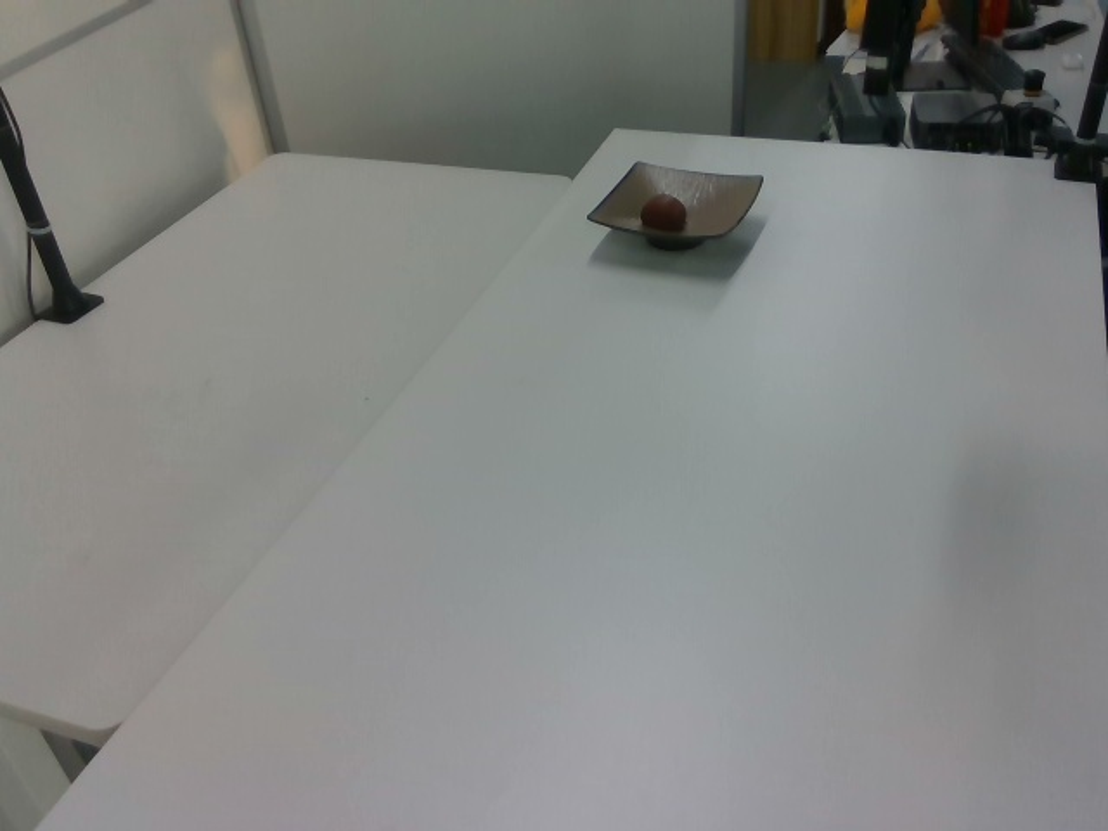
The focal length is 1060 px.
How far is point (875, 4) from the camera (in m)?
0.884
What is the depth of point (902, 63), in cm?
100.9
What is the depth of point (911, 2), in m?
0.908
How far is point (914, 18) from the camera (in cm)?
98.1
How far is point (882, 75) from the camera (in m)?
0.927
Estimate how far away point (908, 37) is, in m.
0.994
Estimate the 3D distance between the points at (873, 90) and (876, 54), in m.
0.033
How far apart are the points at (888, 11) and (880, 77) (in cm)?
6.2
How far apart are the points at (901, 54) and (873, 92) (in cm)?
9.3
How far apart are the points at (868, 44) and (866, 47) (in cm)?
0.3
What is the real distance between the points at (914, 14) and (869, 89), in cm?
10.3
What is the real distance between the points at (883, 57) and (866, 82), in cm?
2.6
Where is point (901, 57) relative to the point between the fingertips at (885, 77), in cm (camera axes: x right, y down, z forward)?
2.3, -2.7, 2.6
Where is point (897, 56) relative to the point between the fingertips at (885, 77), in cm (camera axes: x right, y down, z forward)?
2.0, -2.8, 2.7
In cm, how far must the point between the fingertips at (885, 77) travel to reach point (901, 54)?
4.4
